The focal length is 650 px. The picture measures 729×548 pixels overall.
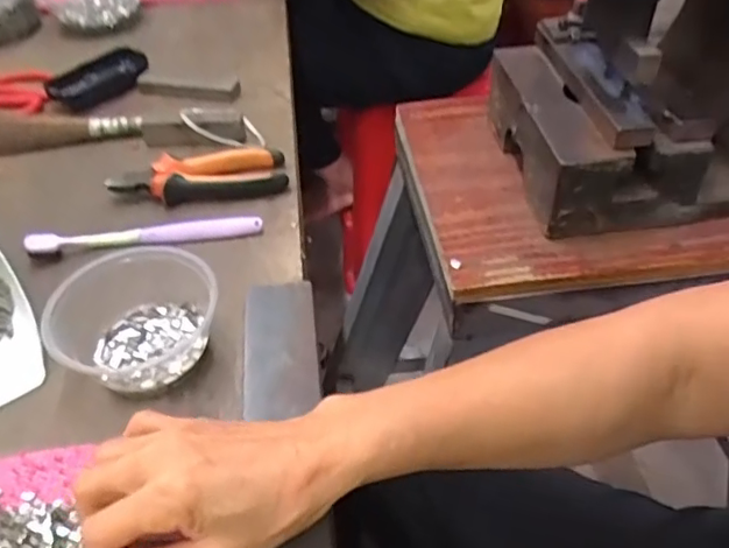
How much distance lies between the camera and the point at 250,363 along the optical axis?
43.4cm

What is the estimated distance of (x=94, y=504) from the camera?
1.015 ft

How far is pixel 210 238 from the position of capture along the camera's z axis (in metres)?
0.530

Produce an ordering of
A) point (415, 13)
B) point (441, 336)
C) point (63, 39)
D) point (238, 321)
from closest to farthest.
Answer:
point (238, 321)
point (441, 336)
point (63, 39)
point (415, 13)

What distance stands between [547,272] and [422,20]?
2.235 ft

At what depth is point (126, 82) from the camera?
69.2 cm

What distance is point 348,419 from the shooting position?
0.330m

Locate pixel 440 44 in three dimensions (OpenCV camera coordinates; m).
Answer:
(0.134, -0.403, 1.144)

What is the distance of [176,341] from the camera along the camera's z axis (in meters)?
0.438

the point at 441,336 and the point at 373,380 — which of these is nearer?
the point at 441,336

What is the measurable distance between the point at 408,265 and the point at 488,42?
54.8 cm

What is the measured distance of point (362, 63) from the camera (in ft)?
4.019

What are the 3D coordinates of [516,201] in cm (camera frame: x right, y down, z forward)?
(14.2, -6.8, 60.6)

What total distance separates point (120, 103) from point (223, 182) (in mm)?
223

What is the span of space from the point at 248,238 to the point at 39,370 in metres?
0.182

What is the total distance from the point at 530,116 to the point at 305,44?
0.810 metres

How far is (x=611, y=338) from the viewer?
13.93 inches

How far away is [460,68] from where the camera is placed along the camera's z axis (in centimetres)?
123.9

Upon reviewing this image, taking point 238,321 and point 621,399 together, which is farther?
point 238,321

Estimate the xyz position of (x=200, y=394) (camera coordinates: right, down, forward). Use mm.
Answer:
(-107, 79, 427)

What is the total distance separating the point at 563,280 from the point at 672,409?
201 mm

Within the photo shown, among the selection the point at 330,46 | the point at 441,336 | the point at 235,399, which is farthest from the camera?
the point at 330,46

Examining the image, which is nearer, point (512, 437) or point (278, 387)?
point (512, 437)
